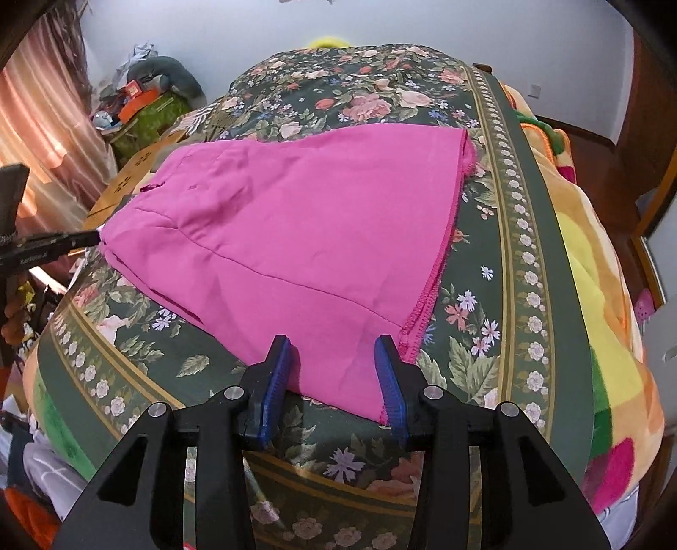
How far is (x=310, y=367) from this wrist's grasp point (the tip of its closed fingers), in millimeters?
18

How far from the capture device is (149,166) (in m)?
0.611

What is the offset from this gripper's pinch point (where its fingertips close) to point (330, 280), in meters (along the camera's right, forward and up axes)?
(-0.001, 0.017, 0.037)

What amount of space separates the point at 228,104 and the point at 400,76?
50.1 cm

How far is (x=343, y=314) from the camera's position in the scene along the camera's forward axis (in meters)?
0.133

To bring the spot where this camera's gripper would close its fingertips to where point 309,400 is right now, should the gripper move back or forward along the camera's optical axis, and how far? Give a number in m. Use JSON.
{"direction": "back", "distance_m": 0.023}

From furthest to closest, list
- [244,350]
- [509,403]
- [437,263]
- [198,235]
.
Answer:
[198,235]
[437,263]
[244,350]
[509,403]

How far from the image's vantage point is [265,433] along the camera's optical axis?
0.064m

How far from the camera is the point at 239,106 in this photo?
564mm

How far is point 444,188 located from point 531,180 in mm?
121

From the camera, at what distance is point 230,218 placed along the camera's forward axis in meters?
0.189

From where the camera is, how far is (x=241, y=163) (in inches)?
9.05

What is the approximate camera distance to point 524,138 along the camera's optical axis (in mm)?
229

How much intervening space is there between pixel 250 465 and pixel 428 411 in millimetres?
76

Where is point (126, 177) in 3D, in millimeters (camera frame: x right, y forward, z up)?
(-705, 645, 358)

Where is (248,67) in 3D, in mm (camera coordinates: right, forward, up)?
(-509, 1157, 1319)

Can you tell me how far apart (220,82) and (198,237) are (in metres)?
1.771

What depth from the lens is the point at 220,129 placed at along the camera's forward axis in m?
0.518

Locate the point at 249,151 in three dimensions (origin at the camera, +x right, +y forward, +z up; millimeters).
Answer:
(-85, 242, 136)

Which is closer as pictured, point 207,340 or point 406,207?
point 207,340

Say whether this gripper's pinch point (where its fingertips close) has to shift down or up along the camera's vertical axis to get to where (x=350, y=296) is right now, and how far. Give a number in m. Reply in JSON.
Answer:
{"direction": "up", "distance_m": 0.028}

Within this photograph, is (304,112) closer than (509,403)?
No

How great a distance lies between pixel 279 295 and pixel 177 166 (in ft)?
0.764

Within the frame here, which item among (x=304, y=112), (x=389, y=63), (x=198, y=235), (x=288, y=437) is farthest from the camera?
(x=389, y=63)

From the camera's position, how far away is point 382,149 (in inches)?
8.53

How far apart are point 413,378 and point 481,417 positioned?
2.9cm
